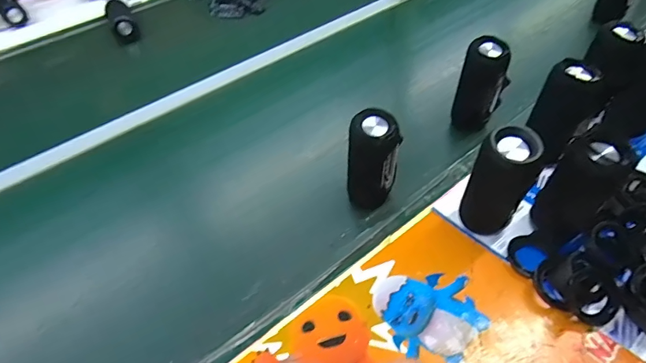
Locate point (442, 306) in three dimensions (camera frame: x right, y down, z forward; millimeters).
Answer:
(143, 149, 501)

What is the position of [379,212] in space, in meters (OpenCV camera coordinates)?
(0.086, 0.047, 0.632)

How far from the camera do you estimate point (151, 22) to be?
1241 millimetres

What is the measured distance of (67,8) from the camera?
128.3cm

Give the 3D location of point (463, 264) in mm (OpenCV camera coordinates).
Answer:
(178, 105, 531)

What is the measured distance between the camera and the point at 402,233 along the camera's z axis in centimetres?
57.8

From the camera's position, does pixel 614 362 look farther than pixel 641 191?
No

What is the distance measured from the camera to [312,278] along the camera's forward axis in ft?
1.790

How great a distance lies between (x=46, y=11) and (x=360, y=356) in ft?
4.548

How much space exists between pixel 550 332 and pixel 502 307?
2.17 inches

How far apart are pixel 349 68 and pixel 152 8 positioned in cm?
63.6

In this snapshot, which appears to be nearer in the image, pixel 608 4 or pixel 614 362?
pixel 614 362

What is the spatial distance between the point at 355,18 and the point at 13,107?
89.9 cm

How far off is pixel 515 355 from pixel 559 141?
324 millimetres

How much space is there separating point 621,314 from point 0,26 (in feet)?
5.176

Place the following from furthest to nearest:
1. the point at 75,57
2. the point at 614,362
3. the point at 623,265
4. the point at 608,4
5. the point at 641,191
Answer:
the point at 75,57
the point at 608,4
the point at 641,191
the point at 623,265
the point at 614,362

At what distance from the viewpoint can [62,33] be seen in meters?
1.119

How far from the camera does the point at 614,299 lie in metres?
0.473

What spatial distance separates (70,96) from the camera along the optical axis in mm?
1168

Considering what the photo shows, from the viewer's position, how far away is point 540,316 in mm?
486

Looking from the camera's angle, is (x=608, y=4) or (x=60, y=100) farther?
(x=60, y=100)

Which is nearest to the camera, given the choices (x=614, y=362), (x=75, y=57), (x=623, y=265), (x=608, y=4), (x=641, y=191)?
(x=614, y=362)

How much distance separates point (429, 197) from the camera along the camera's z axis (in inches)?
24.62
